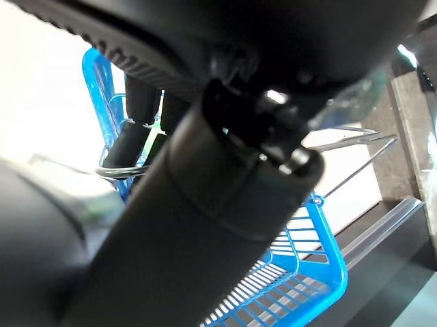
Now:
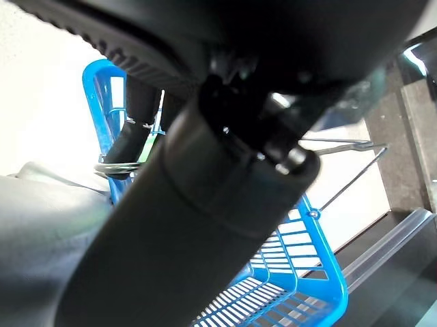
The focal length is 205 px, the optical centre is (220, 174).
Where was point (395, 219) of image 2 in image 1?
[385, 208]
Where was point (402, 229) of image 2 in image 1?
[392, 217]
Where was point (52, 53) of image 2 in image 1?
[51, 48]
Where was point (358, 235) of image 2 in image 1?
[351, 223]
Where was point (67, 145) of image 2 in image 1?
[69, 138]
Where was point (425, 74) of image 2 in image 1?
[415, 66]
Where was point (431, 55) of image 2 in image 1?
[422, 47]
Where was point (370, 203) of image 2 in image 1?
[362, 192]
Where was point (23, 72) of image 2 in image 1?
[24, 67]
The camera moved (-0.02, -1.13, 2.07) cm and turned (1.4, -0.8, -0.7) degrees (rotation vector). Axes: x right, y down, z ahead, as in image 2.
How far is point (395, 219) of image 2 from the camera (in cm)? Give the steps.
In image 1: (385, 208)
Lens distortion: small
Corrected for the turn = (385, 208) rotated by (-1.4, 0.8, 0.7) degrees = (390, 216)
Parallax in x = 390 − 395 = -5 px, too small to triangulate
Depth by eye ≈ 76.5 cm
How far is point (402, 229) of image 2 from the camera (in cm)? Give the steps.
In image 1: (392, 217)
Lens distortion: small
Corrected for the turn = (392, 217) rotated by (-1.4, 0.8, 0.7) degrees = (397, 225)
Parallax in x = 397 − 402 = -5 px, too small to triangulate
Depth by eye ≈ 66.9 cm
